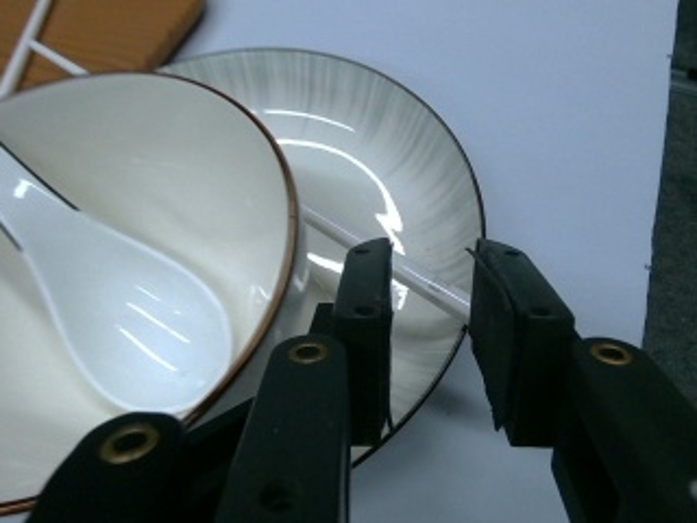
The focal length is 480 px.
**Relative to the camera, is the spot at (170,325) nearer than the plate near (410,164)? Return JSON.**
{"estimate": true}

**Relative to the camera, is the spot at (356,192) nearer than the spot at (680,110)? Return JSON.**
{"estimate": true}

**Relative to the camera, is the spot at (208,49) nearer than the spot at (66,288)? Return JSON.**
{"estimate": false}

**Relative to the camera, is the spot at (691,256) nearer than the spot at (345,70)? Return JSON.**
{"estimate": false}

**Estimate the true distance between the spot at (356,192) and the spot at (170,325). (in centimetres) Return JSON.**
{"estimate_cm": 8.6}

